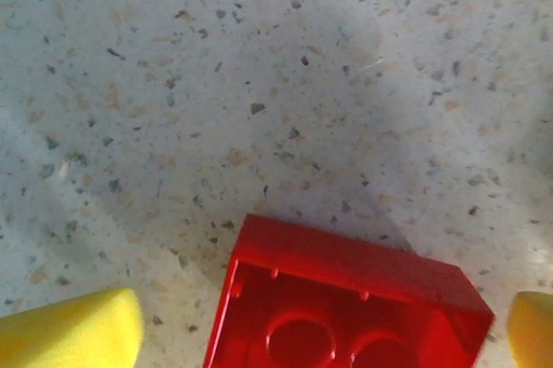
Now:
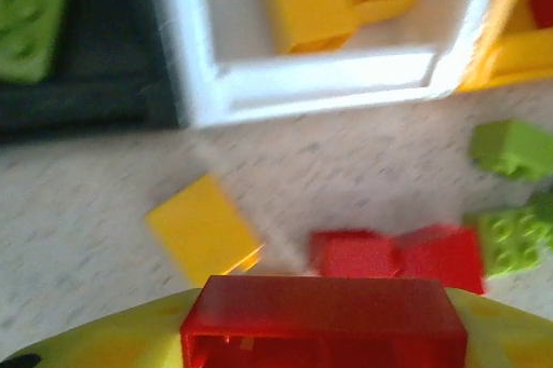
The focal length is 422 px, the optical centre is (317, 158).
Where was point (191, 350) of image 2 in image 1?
on the gripper
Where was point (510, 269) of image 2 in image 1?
out of view
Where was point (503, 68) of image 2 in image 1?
out of view
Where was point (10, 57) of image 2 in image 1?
out of view
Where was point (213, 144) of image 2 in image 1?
out of view
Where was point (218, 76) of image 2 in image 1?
out of view
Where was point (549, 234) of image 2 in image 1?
out of view
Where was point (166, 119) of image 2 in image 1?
out of view
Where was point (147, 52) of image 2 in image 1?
out of view
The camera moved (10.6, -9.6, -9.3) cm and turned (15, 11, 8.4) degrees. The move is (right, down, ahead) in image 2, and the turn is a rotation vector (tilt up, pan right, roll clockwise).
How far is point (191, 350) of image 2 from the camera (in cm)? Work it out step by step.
Match in image 1: it moves with the camera, so can't triangulate
Estimated depth ≈ 7.4 cm
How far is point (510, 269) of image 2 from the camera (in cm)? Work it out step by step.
Match in image 1: out of view, so can't triangulate
Estimated depth ≈ 21.0 cm
